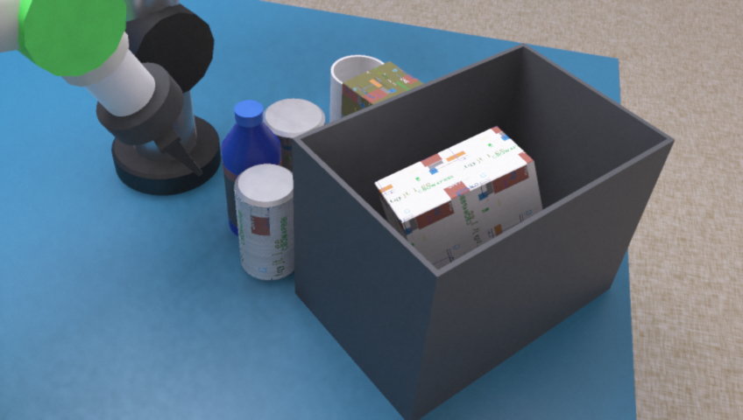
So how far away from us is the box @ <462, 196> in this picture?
About 66.0cm.
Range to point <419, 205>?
About 66.3cm.
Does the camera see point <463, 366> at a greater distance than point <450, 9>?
No.
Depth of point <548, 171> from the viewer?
About 86.2cm.
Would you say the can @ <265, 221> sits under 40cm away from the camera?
No.
